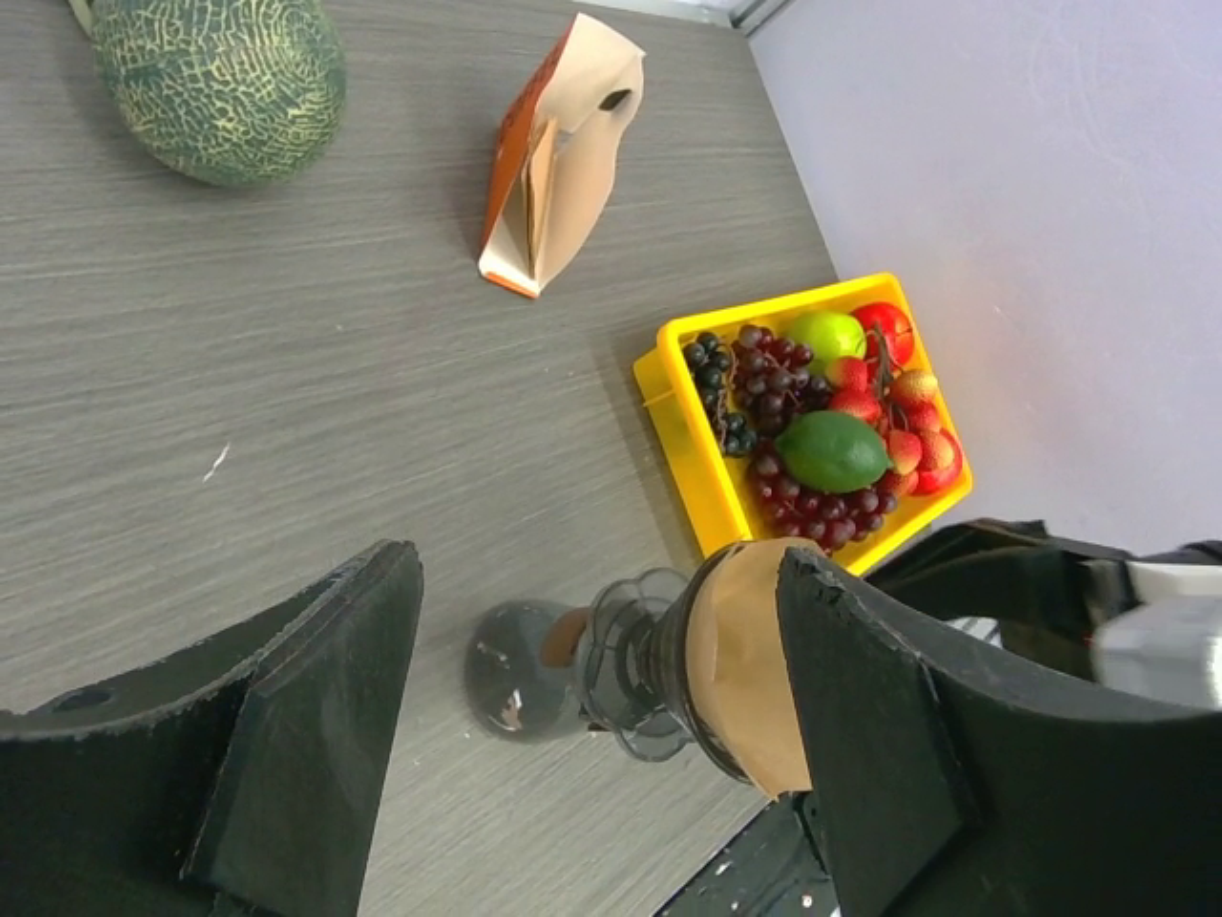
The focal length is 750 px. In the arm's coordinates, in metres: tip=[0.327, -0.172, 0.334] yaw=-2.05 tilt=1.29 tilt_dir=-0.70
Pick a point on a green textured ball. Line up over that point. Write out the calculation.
Green textured ball: at (231, 86)
Spot straight below the gripper: (243, 662)
Gap right in the picture ~ -0.065 m
Gap up in the picture ~ 0.256 m
Picture right, in the arm's axes = (cos(yaw), sin(yaw)) = (cos(-2.05), sin(-2.05)) = (-0.461, -0.887)
Picture up, in the arm's axes = (-sin(yaw), cos(yaw)) = (0.887, -0.461)
Move = gap right * picture right + gap up * picture up = -0.065 * (-0.461, -0.887) + 0.256 * (0.887, -0.461) = (0.257, -0.060) m
Target = tip + move = (0.327, -0.172) + (0.257, -0.060) = (0.584, -0.232) m
Distance to move = sqrt(0.257**2 + (-0.060)**2) = 0.264 m
Already lined up (within 0.02 m)? 0.264 >= 0.02, so no
